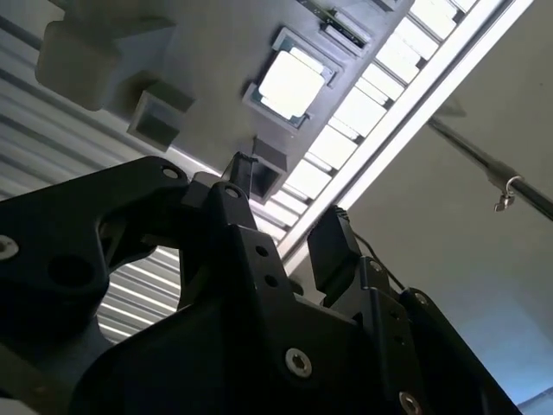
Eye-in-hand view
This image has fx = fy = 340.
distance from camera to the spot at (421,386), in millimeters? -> 71 mm
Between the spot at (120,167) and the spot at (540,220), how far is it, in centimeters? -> 170 cm
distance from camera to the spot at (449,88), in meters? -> 0.29 m
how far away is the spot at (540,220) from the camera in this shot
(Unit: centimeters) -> 138 cm
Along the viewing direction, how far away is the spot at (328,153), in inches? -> 13 in
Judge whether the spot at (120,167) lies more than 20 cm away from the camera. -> No
